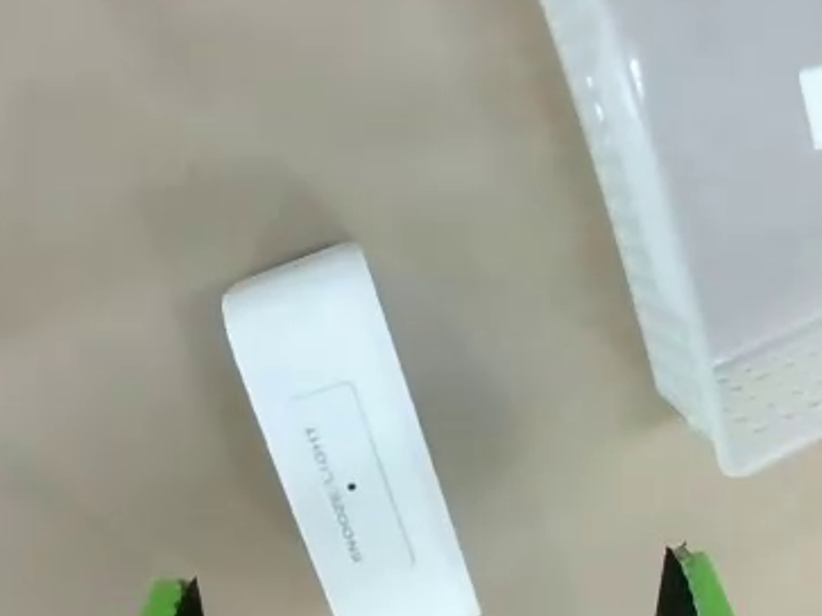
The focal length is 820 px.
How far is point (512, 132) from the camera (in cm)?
30.8
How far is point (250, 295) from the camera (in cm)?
24.7
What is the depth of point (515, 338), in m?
0.325
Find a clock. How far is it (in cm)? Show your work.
Position in the image: (347, 449)
Edge pixels: (279, 476), (423, 428)
Size in the image = sqrt((423 - 279)^2 + (476 - 428)^2) = 152 px
True size ≈ 4.7 cm
Distance = focal length * true size / size in the image = 820 * 4.7 / 152 = 25.4 cm
